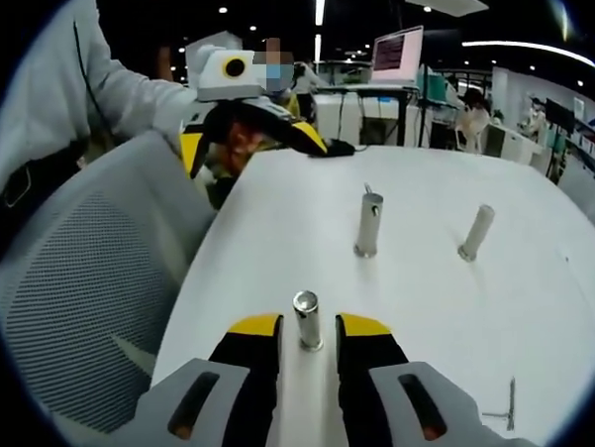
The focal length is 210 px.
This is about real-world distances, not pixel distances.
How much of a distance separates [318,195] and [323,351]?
0.226 meters

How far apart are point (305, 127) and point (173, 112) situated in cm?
19.5

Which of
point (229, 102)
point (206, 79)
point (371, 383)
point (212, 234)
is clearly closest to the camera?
point (371, 383)

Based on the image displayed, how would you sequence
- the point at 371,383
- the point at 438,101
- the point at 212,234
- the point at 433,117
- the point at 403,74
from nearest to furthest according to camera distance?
the point at 371,383 < the point at 212,234 < the point at 403,74 < the point at 438,101 < the point at 433,117

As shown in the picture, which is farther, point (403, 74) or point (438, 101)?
point (438, 101)

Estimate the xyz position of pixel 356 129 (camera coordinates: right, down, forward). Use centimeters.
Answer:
(53.6, -85.5, 171.8)

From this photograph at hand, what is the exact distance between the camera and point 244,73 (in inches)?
7.35

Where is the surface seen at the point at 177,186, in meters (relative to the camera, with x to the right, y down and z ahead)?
(-0.165, -0.050, 0.253)

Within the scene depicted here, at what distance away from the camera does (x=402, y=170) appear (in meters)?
0.373

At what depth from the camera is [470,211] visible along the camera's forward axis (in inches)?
9.80

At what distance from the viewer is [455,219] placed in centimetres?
23.8

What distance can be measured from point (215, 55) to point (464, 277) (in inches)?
13.98

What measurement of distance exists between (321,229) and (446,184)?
27.4 centimetres

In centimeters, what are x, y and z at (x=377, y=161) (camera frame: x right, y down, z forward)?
(17.4, -13.6, 41.9)

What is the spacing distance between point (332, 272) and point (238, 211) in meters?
0.169

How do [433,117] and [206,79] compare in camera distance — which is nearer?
[206,79]

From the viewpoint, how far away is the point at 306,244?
229 millimetres

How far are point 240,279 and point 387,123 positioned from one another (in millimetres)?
2263

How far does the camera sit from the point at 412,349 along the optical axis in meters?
0.121

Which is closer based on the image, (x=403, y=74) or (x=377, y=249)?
(x=377, y=249)

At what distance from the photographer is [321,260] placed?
20.9 cm

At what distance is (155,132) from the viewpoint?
234mm

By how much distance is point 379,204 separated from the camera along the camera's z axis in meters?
0.169
